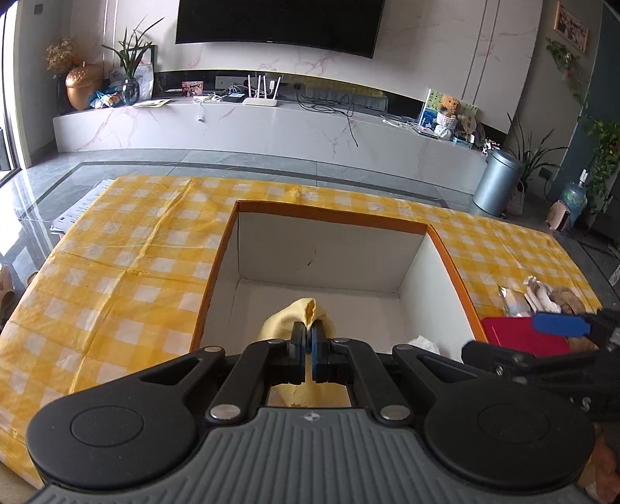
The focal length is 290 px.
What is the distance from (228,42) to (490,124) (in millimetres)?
1882

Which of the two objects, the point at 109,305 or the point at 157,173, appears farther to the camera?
the point at 157,173

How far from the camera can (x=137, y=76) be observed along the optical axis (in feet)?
4.561

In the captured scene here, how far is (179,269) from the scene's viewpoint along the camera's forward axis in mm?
351

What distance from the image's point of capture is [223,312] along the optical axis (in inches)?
10.03

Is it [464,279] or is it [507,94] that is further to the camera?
[507,94]

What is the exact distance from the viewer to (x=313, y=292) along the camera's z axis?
0.353 m

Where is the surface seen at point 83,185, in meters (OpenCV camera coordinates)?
(-1.275, -0.414, 1.214)

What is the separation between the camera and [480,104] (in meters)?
1.571

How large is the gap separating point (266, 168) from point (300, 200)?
108.5 centimetres

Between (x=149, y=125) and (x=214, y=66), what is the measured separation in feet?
1.827

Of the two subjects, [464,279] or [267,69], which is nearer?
[464,279]

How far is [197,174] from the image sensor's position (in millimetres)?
1383

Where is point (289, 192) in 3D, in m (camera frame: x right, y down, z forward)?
(-0.040, -0.125, 0.535)

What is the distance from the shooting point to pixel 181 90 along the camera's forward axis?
5.152ft

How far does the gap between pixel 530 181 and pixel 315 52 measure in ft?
6.721

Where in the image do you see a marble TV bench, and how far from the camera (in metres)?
(271, 124), 1.526 metres

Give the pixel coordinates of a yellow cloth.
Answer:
[289,322]

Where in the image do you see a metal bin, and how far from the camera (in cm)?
[496, 182], 150.5 cm

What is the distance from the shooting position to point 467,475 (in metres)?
0.037
